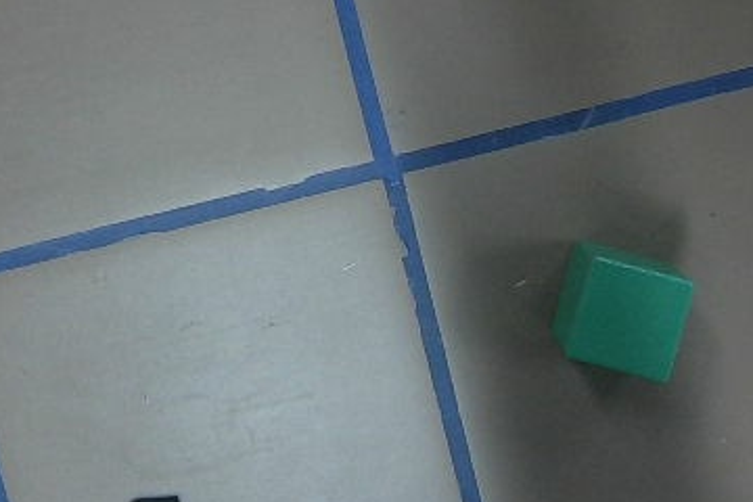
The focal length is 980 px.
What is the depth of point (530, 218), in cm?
49.6
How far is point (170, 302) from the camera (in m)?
0.501
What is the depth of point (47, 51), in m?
0.485
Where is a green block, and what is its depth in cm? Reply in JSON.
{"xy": [622, 316], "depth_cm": 44.6}
